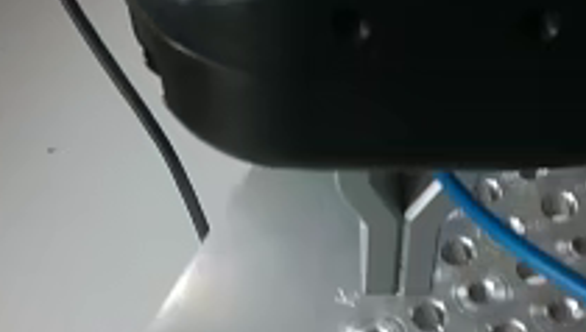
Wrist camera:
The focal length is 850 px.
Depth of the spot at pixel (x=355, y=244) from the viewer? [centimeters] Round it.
It's about 23 centimeters away.
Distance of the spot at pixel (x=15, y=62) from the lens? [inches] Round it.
62 inches.
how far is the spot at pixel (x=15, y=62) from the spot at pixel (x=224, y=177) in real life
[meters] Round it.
Best guess: 0.64 meters.
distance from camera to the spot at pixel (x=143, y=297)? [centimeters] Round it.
The depth is 112 centimeters.
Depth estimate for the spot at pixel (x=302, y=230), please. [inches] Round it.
Its depth is about 9 inches.
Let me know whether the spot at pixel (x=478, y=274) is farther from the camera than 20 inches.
No.
